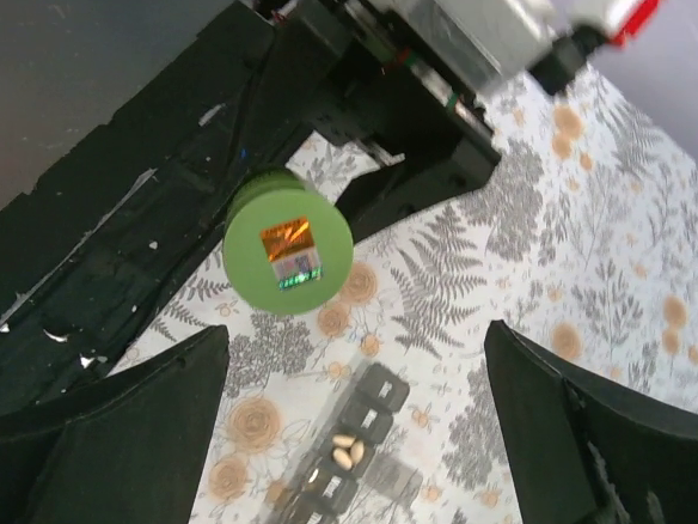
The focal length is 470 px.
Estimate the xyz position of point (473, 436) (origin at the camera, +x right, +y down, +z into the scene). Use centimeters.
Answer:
(11.3, 15.8, 41.7)

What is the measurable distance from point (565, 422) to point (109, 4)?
0.488m

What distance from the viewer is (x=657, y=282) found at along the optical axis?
0.555 m

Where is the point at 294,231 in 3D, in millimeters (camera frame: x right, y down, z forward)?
(-20, -11, 176)

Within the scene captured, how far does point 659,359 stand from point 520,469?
51.4cm

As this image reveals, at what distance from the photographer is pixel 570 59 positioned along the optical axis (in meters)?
0.132

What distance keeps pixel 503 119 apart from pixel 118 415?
0.545 meters

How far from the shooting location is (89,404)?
86 millimetres

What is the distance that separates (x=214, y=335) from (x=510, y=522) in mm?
388

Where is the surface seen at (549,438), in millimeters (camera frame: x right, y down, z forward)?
(43, 38, 98)

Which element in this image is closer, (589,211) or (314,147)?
(314,147)

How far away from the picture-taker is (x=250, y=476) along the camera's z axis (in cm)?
34.7

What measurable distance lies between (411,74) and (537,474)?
14.1 cm

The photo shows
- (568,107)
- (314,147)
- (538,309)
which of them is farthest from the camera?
(568,107)

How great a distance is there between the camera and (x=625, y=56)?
645 millimetres

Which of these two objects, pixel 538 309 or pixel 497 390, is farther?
pixel 538 309

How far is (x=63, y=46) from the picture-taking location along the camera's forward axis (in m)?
0.395

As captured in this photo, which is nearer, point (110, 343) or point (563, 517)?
point (563, 517)

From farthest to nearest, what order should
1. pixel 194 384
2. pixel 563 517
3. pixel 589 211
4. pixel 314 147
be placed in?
pixel 589 211, pixel 314 147, pixel 194 384, pixel 563 517

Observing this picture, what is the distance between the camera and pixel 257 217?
172 millimetres

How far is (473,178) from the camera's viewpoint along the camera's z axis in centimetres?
19.2

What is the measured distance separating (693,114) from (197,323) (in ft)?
2.352

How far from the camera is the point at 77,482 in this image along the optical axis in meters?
0.072
